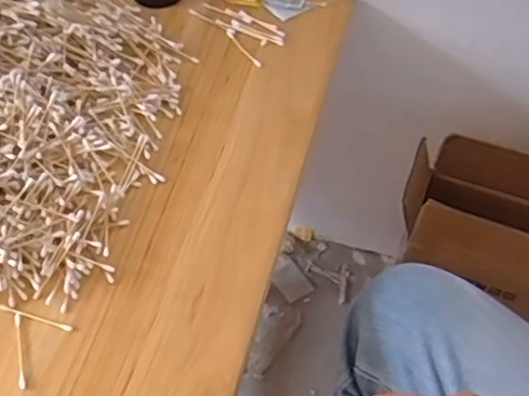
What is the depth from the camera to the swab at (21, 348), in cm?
53.7
